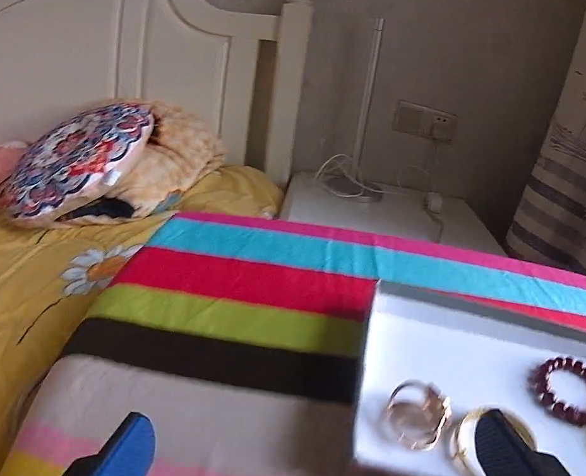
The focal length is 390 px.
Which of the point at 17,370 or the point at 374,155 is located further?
the point at 374,155

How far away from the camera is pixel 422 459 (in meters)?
0.192

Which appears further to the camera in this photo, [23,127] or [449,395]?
[23,127]

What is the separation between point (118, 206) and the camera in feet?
2.432

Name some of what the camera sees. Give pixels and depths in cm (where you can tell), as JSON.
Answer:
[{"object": "gold bangle", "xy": [465, 441]}, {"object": "ring", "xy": [418, 416]}, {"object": "dark red bead bracelet", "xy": [569, 391]}, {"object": "shallow white tray", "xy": [443, 321], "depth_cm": 30.3}]

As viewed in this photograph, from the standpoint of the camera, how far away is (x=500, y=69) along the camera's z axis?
3.002 feet

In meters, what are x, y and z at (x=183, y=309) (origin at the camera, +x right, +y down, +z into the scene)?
(-0.088, 0.055, 0.298)

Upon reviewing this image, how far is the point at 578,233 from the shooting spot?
2.373ft

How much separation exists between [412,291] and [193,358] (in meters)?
0.178

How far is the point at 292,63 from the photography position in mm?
932

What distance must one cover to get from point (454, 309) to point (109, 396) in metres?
0.270

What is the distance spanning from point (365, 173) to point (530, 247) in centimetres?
49.5

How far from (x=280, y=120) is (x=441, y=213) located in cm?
47.8

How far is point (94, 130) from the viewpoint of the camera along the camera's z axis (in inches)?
28.89

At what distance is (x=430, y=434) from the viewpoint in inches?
8.15

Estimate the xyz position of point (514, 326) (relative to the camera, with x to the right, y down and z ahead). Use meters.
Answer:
(0.191, 0.070, 0.291)

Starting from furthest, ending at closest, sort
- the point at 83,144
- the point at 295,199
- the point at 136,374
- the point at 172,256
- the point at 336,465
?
the point at 295,199, the point at 83,144, the point at 172,256, the point at 136,374, the point at 336,465

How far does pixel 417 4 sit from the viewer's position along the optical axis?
870 millimetres
